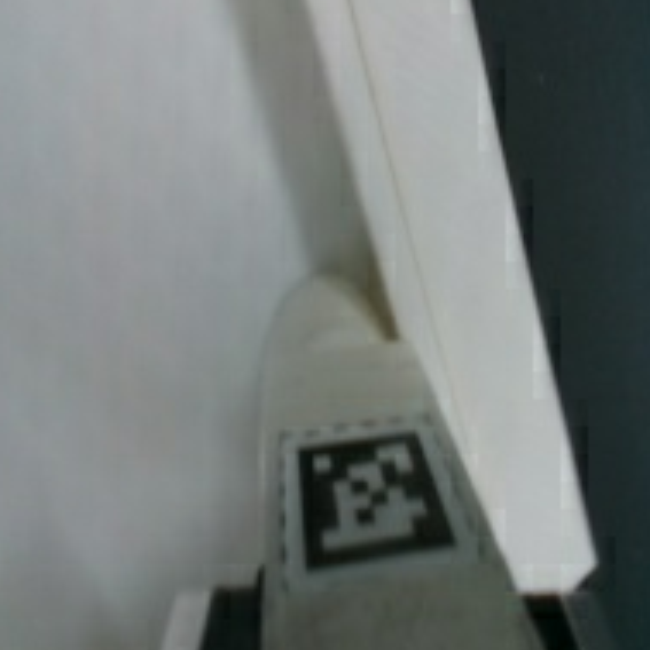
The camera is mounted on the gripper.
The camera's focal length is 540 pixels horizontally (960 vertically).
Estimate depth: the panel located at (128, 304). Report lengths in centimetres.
13.5
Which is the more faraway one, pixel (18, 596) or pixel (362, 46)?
pixel (18, 596)
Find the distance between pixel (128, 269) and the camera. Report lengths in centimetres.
13.4
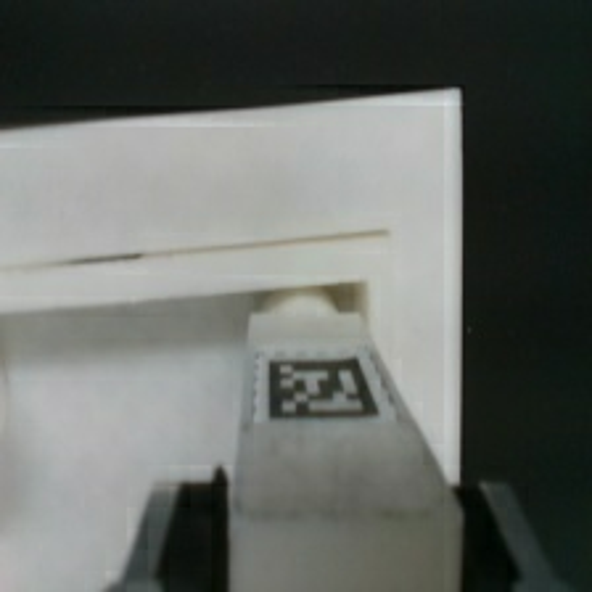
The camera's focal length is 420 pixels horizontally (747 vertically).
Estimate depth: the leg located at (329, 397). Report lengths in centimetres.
8.1
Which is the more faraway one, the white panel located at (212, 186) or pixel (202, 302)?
pixel (202, 302)
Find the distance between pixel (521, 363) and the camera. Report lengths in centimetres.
15.4
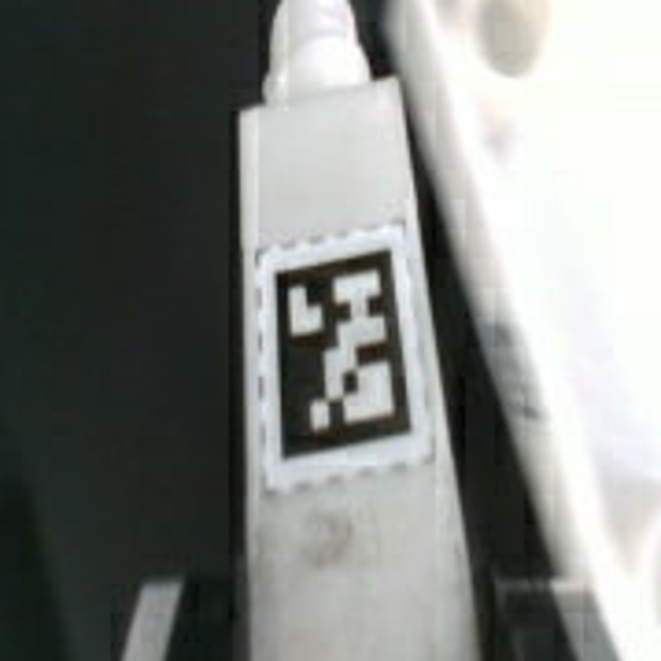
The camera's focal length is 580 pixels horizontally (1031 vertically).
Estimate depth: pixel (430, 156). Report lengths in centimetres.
20.0
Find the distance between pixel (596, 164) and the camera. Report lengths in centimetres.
19.7
